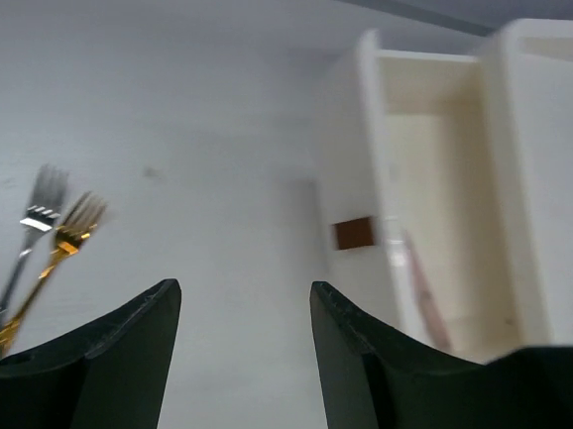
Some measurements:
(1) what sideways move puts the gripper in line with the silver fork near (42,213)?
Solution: Left 8.0 inches.
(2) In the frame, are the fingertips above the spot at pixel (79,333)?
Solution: Yes.
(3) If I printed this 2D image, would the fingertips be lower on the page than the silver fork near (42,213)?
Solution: Yes.
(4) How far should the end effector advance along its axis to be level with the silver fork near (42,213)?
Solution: Approximately 6.8 inches.
